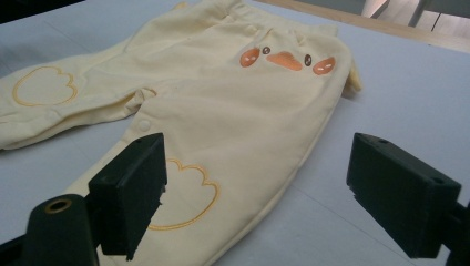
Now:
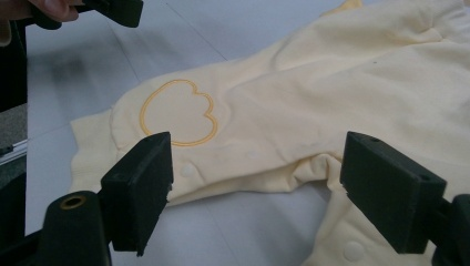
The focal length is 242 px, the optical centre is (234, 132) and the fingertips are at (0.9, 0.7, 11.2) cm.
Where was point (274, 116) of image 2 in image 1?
[117, 78]
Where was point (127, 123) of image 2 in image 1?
[2, 98]
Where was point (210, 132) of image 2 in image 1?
[71, 94]
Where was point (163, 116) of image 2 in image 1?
[33, 90]
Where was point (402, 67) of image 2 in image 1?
[206, 39]
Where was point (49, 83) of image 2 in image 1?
out of view
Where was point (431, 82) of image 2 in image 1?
[224, 45]
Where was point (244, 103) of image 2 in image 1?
[97, 74]
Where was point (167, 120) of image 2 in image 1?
[37, 92]
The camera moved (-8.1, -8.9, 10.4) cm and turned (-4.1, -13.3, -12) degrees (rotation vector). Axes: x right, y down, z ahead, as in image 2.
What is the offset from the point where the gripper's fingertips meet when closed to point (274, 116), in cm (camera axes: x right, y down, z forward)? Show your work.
Match in image 1: (117, 78)
Lens distortion: small
With the camera's turn undone = (117, 78) rotated by (4.1, 13.3, 12) degrees = (193, 48)
Disparity in x = 193 - 274 = -81 px
Pixels from centre = 193 - 234 = -41 px
Depth = (focal length * move right - pixels from centre * move ahead) / disparity = (242 * (-8.1) - (-41) * 10.4) / (-81) = (-1960.2 - (-426.4)) / (-81) = -1533.8 / (-81) = 18.9 cm
Right of the camera = (x - centre x) * depth / focal length = (274 - 234) * 18.9 / 242 = 3.1 cm
Down from the camera = (y - centre y) * depth / focal length = (116 - 132) * 18.9 / 242 = -1.2 cm
From the fingertips = (right, down, depth) - fingertips = (3.1, -1.2, 18.9) - (0.9, 0.7, 11.2) = (2.2, -1.9, 7.7) cm
Between the fingers? no
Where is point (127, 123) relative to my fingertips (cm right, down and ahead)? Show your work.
Match in image 1: (2, 98)
Lens distortion: small
With the camera's turn undone = (2, 98) rotated by (4.1, 13.3, 12) degrees = (100, 52)
Disparity in y = 52 - 123 = -71 px
Pixels from centre = 52 - 132 = -80 px
Depth = (focal length * move down - pixels from centre * move ahead) / disparity = (242 * (-8.9) - (-80) * 10.4) / (-71) = (-2153.8 - (-832)) / (-71) = -1321.8 / (-71) = 18.6 cm
Right of the camera = (x - centre x) * depth / focal length = (127 - 234) * 18.6 / 242 = -8.2 cm
Down from the camera = (y - centre y) * depth / focal length = (123 - 132) * 18.6 / 242 = -0.7 cm
From the fingertips = (right, down, depth) - fingertips = (-8.2, -0.7, 18.6) - (0.9, 0.7, 11.2) = (-9.1, -1.4, 7.4) cm
Between the fingers? no
